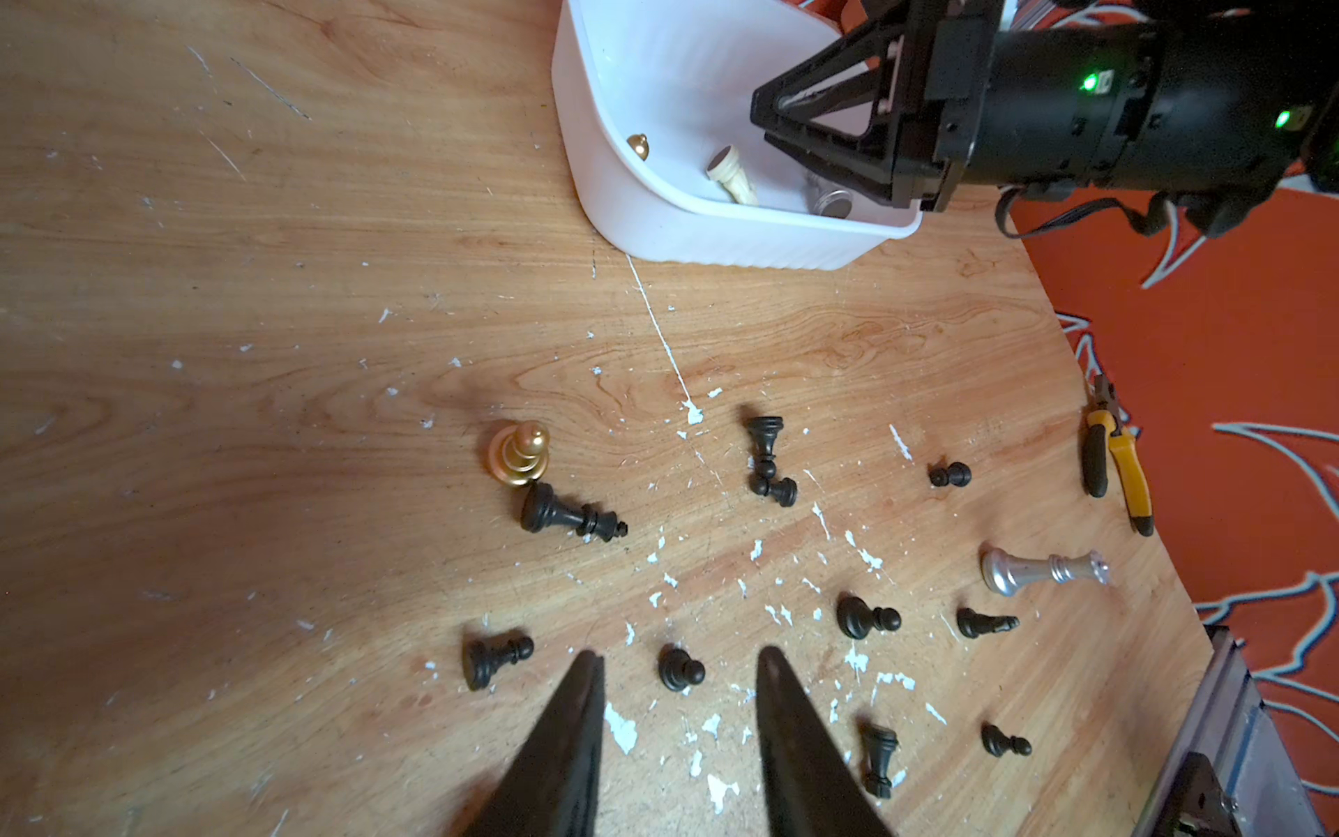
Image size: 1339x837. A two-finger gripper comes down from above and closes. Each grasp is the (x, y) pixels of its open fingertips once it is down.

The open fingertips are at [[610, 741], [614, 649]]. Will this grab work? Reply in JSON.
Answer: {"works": false, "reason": "misses"}

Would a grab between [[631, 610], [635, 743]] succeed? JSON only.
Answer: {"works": false, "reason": "misses"}

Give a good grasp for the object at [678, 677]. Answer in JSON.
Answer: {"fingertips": [[674, 712], [676, 628]]}

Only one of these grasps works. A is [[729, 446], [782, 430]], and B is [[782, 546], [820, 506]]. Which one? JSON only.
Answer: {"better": "A", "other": "misses"}

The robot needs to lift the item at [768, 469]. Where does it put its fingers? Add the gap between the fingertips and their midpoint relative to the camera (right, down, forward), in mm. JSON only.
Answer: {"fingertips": [[727, 400], [796, 477]], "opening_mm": 59, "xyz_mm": [49, 19, 271]}

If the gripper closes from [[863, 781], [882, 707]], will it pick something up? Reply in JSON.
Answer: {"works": false, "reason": "slips"}

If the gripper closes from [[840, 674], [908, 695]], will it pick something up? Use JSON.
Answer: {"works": false, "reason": "misses"}

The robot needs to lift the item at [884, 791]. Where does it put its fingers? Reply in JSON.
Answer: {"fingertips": [[837, 755], [909, 769]]}

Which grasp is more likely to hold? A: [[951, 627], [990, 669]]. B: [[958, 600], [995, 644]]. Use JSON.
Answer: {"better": "B", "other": "misses"}

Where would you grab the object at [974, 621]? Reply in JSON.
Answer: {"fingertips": [[962, 603], [990, 642]]}

